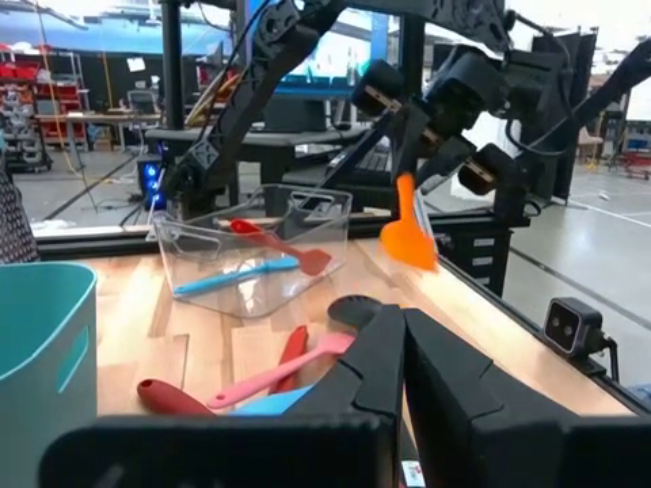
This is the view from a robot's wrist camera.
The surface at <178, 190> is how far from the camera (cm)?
71.0 cm or so.
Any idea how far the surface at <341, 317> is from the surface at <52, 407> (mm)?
approx 297 mm
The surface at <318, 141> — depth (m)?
Around 1.131 m.
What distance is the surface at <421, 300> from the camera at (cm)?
Approximately 54.8 cm.
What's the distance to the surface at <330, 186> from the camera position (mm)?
Around 844 mm.
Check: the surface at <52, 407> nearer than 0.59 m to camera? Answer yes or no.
yes
